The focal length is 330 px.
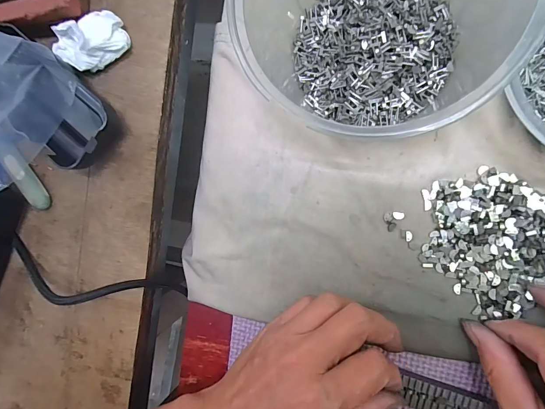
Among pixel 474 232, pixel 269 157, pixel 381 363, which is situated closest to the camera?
pixel 381 363

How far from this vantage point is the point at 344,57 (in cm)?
20.5

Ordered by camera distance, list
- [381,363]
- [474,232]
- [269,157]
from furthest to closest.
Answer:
[269,157] → [474,232] → [381,363]

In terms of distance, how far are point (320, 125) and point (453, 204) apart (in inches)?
4.10

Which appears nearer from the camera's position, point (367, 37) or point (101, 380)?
point (367, 37)

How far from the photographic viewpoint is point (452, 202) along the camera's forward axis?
0.198 m

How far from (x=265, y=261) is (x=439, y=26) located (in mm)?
183

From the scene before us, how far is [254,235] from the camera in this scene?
23.3 cm

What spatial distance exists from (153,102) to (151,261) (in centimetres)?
10.9

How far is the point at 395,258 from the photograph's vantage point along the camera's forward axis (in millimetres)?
211

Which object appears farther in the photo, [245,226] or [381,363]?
[245,226]

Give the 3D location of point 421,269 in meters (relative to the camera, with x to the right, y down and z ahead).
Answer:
(0.095, 0.041, 0.207)

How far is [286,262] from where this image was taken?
22.8 centimetres

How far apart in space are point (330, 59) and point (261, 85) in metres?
0.076

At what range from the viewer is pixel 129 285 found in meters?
0.217

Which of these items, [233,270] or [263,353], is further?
[233,270]

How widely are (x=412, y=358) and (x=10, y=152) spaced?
31.2 cm

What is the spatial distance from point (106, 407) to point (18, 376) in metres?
0.079

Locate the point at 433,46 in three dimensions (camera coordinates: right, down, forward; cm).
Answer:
(9.7, -9.5, 19.8)

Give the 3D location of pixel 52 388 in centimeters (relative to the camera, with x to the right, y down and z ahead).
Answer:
(-16.3, 13.6, 24.2)

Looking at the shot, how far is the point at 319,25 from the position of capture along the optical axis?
21.6cm

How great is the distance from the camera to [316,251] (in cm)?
22.2

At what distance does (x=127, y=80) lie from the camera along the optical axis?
225 millimetres
